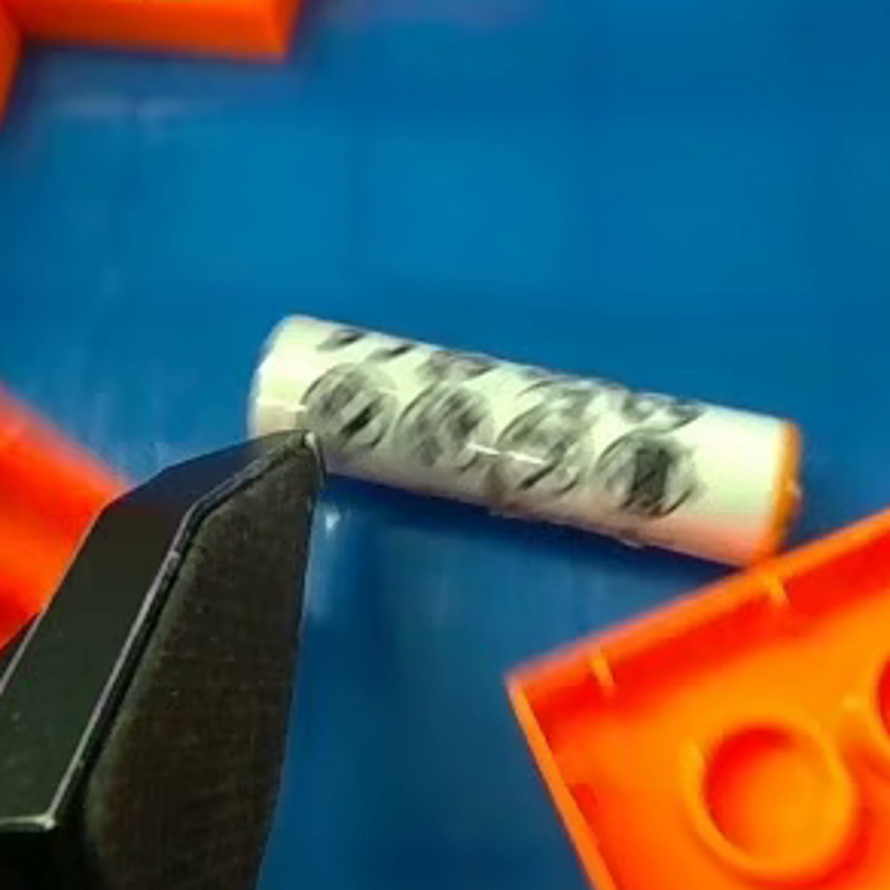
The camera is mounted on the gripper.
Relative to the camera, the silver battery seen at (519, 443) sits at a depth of 10.8 centimeters.
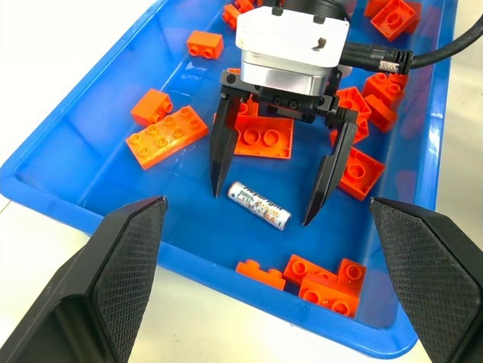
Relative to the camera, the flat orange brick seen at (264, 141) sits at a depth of 22.2 centimeters.
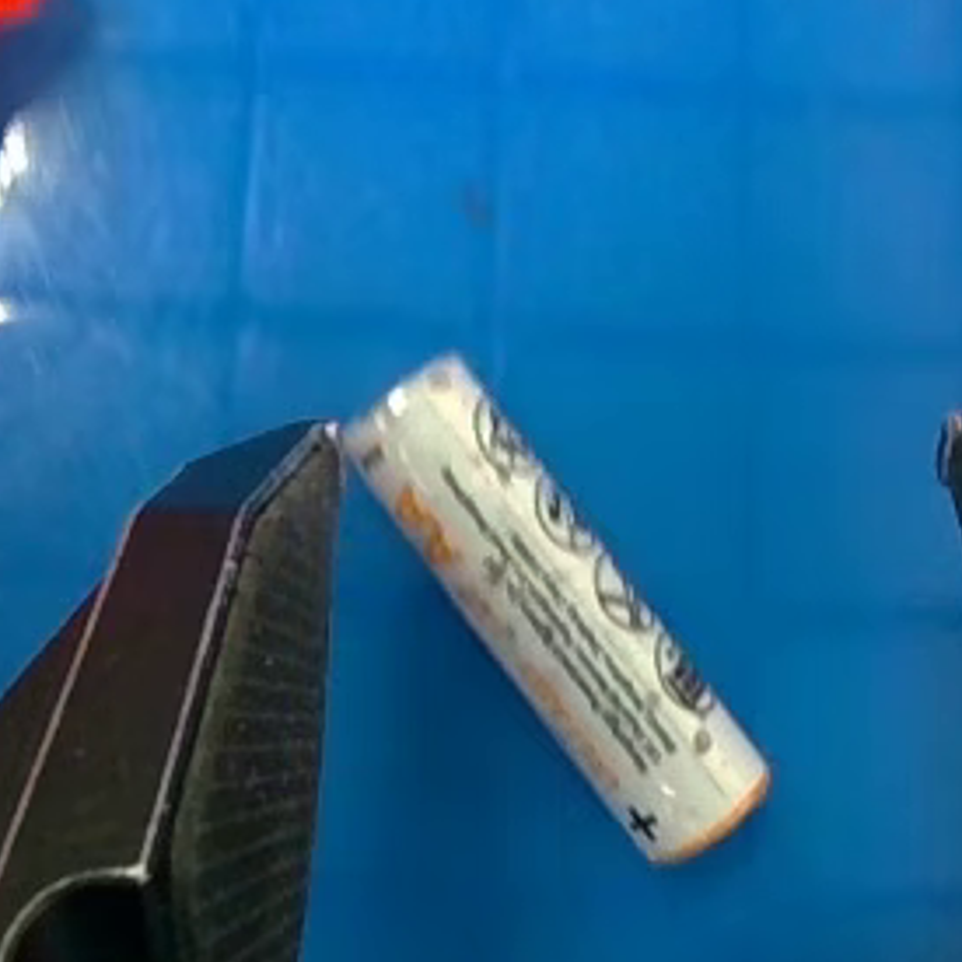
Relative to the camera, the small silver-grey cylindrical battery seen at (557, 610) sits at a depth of 11.8 centimeters.
